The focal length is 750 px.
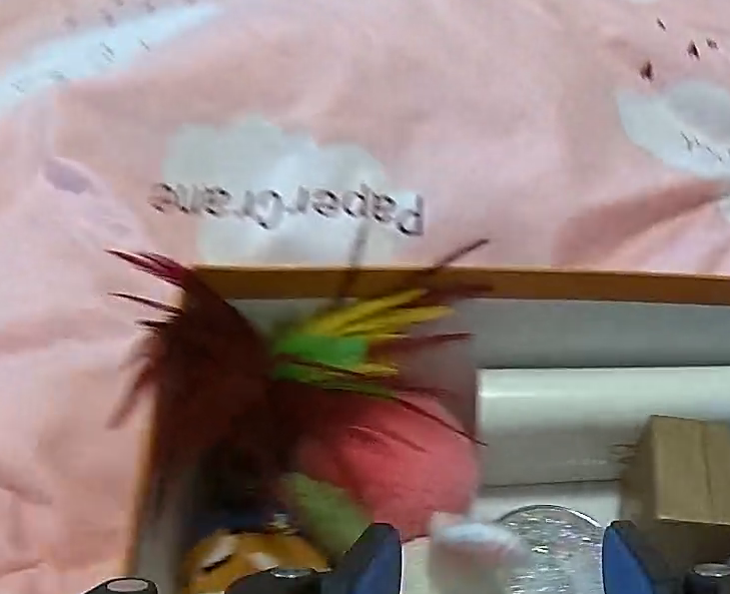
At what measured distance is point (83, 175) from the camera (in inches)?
16.91

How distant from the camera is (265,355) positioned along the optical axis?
11.99 inches

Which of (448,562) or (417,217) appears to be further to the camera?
(417,217)

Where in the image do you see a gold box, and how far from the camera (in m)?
(678, 470), 0.293 m

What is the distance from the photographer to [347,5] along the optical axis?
51.1cm

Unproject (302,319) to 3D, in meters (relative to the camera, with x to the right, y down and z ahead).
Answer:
(-0.026, 0.009, 0.314)

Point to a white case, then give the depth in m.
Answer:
[632,405], 0.324 m

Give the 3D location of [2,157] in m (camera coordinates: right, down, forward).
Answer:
(-0.249, -0.097, 0.461)

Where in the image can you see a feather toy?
[263, 346]

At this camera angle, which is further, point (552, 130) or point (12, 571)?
point (552, 130)

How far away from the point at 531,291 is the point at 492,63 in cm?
24.0

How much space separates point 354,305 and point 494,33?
0.292 metres

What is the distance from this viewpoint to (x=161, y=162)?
1.491 ft

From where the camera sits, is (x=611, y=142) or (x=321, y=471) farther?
(x=611, y=142)

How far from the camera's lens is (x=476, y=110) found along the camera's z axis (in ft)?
1.551

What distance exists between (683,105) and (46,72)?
53.3 centimetres

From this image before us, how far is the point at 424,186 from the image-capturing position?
45.7 cm

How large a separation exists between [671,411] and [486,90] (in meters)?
0.254

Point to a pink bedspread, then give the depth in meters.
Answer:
(503, 44), 0.503 meters

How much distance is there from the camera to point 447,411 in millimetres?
322

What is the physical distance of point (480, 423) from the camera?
32.5 centimetres

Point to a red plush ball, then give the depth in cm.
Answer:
(394, 454), 29.3 cm

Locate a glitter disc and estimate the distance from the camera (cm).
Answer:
(554, 576), 30.9 cm
